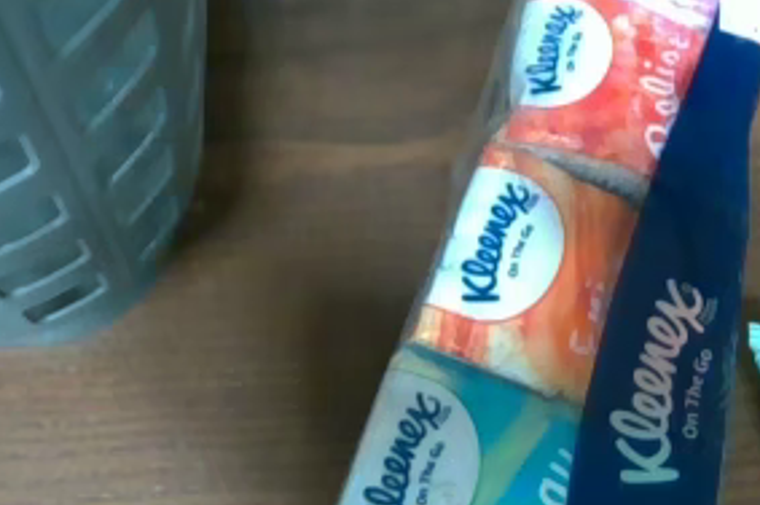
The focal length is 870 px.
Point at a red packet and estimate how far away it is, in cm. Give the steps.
Location: (522, 283)
Endpoints: (449, 239), (607, 300)
Apparent span = √((607 − 449)² + (300 − 239)²) = 169 px
Physical span ≈ 3.6 cm
Distance = focal length × physical span / apparent span = 870 × 3.6 / 169 = 18.5 cm
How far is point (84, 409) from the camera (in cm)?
23.5
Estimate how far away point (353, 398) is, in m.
0.238
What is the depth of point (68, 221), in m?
0.158
